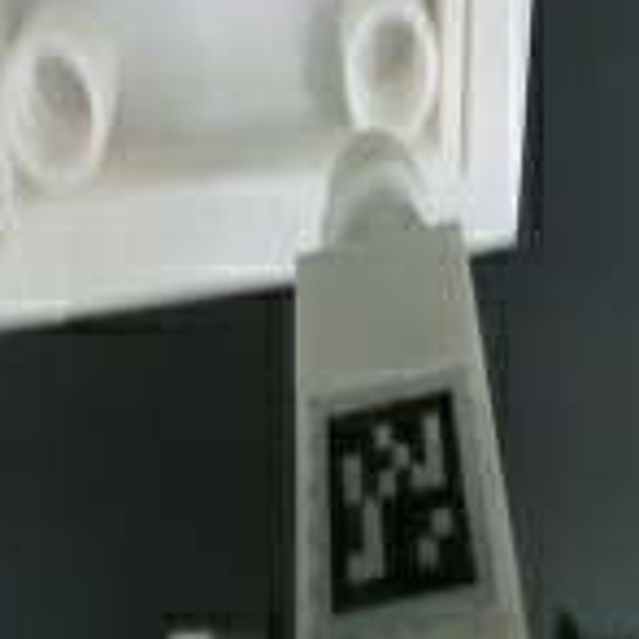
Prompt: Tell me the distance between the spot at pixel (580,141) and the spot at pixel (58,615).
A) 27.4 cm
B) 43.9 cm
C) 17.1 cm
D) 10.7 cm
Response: A)

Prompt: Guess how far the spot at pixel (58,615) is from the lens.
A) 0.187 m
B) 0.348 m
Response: B)

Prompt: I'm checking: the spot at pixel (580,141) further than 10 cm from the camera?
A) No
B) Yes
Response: B)

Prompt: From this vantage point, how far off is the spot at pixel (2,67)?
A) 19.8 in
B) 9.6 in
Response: B)

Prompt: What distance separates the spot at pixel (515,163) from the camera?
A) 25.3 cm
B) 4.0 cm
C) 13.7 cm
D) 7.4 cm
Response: A)

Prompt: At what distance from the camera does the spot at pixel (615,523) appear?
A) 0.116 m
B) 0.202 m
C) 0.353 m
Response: C)

